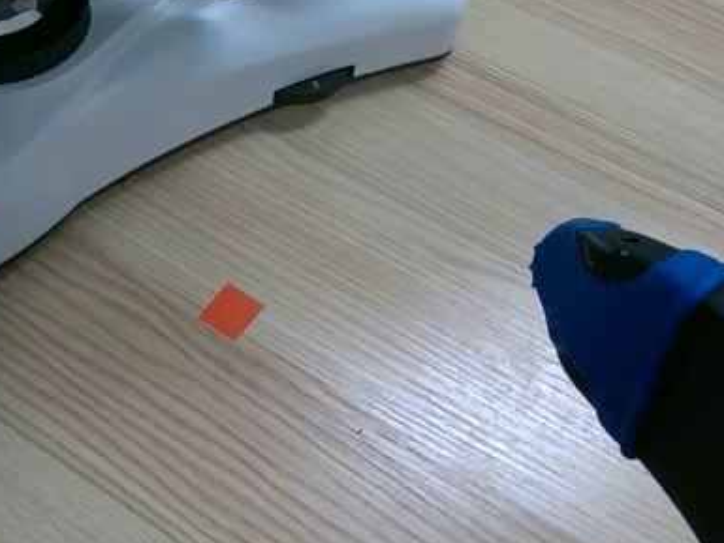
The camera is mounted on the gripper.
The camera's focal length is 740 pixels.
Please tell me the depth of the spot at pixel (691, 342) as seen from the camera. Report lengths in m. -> about 0.090 meters
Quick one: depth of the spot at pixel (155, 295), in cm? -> about 29.9 centimeters
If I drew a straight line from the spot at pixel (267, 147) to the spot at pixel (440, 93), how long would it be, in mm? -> about 95 millimeters
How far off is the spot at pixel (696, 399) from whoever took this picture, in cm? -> about 9.0 centimeters
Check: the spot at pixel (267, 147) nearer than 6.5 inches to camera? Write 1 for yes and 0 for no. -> 0
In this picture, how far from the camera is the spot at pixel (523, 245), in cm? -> about 33.5 centimeters
